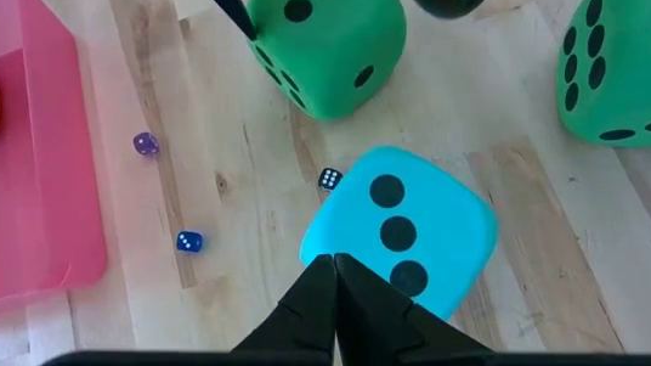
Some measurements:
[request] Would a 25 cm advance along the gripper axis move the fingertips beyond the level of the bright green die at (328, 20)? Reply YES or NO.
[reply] YES
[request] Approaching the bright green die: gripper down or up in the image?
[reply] Up
